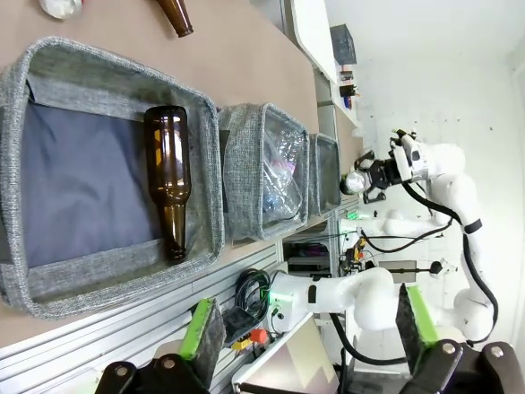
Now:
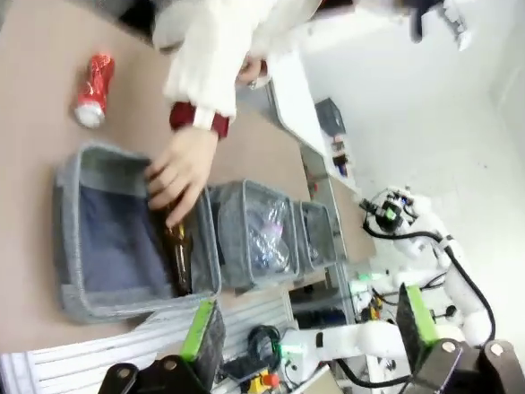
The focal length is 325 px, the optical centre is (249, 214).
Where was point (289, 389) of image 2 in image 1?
[272, 339]
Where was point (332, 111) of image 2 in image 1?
[346, 39]
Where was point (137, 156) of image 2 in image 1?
[121, 61]
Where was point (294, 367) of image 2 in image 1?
[280, 316]
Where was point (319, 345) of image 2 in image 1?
[312, 299]
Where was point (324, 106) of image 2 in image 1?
[338, 31]
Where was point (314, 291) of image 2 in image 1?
hidden
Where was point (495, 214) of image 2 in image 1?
[492, 179]
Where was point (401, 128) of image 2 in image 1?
[411, 69]
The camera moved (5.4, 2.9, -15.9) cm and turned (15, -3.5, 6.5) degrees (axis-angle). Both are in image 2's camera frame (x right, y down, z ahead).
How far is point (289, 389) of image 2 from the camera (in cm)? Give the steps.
In image 1: (272, 339)
Lens distortion: too large to triangulate
Depth ≈ 103.1 cm
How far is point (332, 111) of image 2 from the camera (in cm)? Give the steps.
In image 1: (346, 39)
Lens distortion: too large to triangulate
Depth ≈ 221.8 cm
